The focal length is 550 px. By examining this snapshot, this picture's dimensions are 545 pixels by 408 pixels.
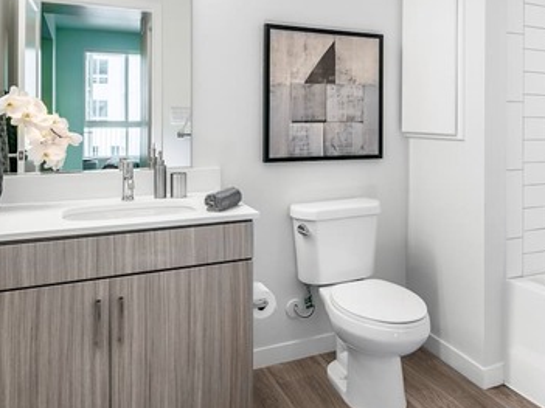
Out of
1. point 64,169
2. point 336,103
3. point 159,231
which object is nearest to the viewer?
point 159,231

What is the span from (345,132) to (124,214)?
1176mm

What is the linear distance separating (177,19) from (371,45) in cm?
99

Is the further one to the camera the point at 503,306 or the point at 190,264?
the point at 503,306

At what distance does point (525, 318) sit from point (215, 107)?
5.53 feet

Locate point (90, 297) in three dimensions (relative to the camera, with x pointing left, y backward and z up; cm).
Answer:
(56, -178, -29)

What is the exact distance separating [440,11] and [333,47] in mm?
533

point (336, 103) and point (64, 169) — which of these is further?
point (336, 103)

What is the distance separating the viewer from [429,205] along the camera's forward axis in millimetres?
2801

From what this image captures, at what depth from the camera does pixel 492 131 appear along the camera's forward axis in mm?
2362

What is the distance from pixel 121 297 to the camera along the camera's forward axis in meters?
1.82

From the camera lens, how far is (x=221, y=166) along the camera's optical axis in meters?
2.61

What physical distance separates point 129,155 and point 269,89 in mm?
714

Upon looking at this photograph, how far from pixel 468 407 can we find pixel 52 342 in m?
1.66

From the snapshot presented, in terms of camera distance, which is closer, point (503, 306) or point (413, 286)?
point (503, 306)

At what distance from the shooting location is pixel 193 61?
2519mm

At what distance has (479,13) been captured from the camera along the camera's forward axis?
2348 millimetres

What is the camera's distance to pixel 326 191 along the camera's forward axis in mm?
2813

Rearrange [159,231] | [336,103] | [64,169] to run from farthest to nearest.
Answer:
[336,103], [64,169], [159,231]

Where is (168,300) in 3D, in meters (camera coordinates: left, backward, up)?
(0.34, -1.88, -0.32)

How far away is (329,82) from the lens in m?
2.76

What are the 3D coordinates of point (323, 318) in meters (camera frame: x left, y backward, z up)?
(-0.27, -2.89, -0.60)

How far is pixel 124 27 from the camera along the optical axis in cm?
241
